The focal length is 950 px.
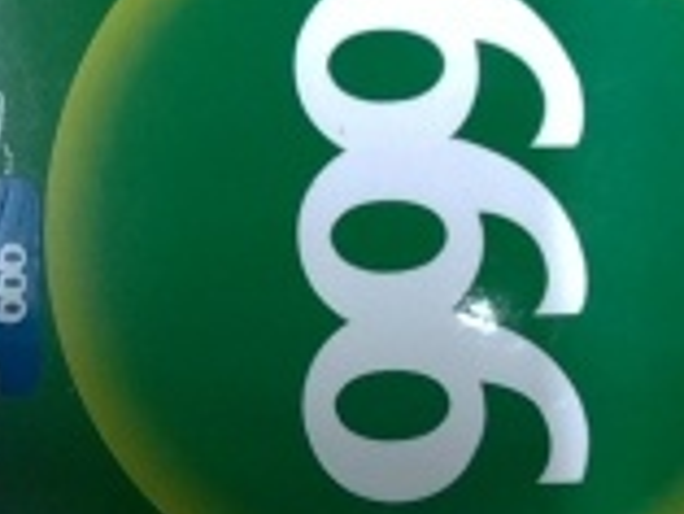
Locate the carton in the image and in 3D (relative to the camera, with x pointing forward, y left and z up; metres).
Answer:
(420, 185), at (0.074, -0.006, 0.006)

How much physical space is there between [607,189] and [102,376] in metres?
0.042

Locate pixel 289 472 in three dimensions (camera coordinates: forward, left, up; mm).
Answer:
(76, 4, -17)

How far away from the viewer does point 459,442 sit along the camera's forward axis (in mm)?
76

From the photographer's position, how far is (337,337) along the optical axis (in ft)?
0.246

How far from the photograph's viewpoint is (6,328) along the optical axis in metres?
0.075

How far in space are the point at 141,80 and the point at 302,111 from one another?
13 mm

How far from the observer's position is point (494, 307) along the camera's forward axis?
7.5 cm

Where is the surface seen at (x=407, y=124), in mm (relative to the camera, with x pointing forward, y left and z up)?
(73, -5, 10)

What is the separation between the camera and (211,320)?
0.246 feet

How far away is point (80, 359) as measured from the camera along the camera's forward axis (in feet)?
0.247

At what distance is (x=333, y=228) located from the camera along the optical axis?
74 mm

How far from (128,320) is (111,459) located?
0.011 metres

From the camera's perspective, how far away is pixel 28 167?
0.074 m
